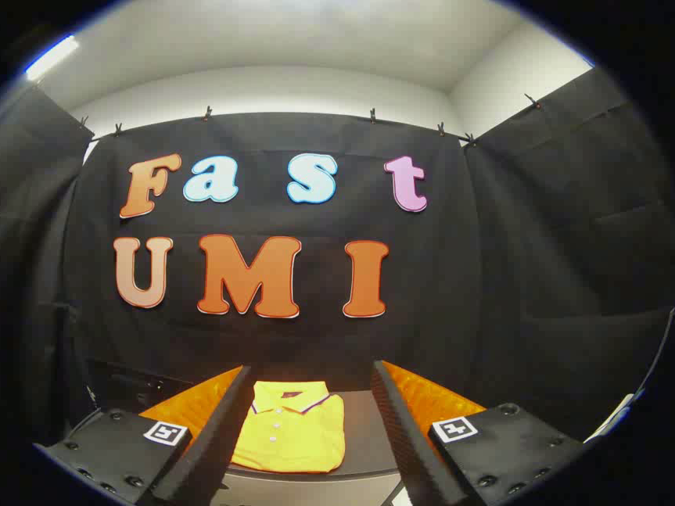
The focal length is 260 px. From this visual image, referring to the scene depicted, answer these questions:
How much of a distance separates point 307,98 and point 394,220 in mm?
946

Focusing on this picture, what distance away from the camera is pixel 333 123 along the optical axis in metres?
1.09

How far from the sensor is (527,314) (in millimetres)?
754

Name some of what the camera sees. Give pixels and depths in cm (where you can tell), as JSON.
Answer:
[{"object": "folded yellow shirt", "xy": [293, 428], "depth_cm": 35.4}, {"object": "small square marker", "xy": [165, 432]}, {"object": "orange cloth", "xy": [186, 404]}]

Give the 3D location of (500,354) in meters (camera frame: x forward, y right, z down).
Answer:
(0.813, 0.678, 0.456)

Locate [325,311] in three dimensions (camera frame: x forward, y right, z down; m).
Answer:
(0.894, -0.040, 0.240)

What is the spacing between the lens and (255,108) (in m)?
1.11

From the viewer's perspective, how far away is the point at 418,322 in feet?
3.06

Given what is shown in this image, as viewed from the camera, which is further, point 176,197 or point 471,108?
point 471,108

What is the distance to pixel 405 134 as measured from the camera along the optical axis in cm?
112.9

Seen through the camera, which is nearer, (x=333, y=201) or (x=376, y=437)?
(x=376, y=437)

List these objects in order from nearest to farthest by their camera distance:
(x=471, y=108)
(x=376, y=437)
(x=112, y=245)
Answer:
(x=376, y=437) → (x=112, y=245) → (x=471, y=108)

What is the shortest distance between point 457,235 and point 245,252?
860 millimetres

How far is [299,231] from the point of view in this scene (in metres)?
0.93

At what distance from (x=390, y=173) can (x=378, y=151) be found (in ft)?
0.47

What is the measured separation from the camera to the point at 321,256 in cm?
92.3

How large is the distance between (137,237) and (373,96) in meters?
1.54

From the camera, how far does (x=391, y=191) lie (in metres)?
1.02
